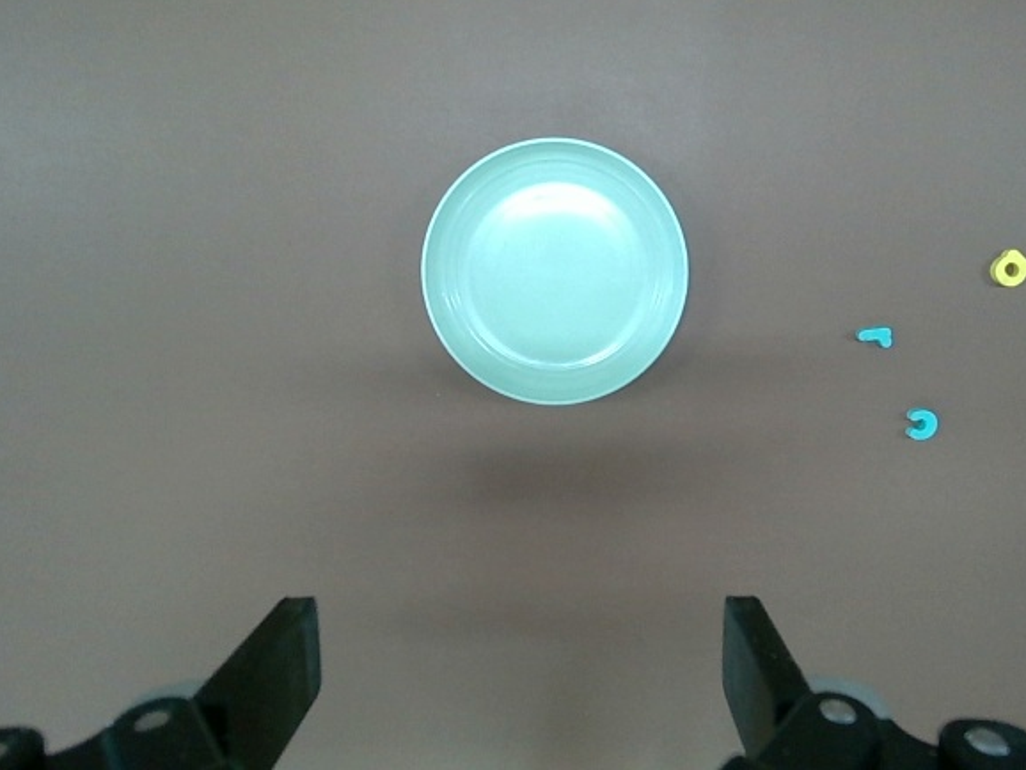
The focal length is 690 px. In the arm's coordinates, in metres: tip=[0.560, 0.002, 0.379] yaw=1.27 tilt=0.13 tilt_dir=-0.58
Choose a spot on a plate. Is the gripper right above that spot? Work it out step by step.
Plate: pixel (554, 251)
Spot straight below the gripper: (570, 328)
Gap right in the picture ~ -0.011 m
Gap up in the picture ~ 0.059 m
Picture right, in the arm's axes = (cos(yaw), sin(yaw)) = (cos(1.27), sin(1.27)) = (0.296, 0.955)
Picture up, in the arm's axes = (-sin(yaw), cos(yaw)) = (-0.955, 0.296)
Move = gap right * picture right + gap up * picture up = -0.011 * (0.296, 0.955) + 0.059 * (-0.955, 0.296) = (-0.060, 0.007) m
Target = tip + move = (0.560, 0.002) + (-0.060, 0.007) = (0.500, 0.009) m
Distance to move = sqrt((-0.060)**2 + 0.007**2) = 0.060 m
Lined up (within 0.02 m)? 0.060 >= 0.02, so no
